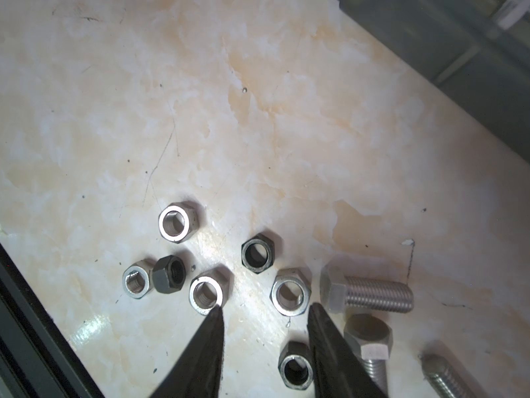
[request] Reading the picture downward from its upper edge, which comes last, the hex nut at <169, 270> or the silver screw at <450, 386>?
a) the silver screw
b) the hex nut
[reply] a)
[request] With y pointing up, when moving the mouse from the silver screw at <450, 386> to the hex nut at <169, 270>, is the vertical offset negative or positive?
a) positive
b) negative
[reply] a)
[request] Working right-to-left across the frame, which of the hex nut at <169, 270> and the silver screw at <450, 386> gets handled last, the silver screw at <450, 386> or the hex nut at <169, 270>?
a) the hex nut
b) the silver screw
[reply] a)
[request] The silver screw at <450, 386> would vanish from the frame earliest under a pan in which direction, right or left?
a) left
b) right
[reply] a)
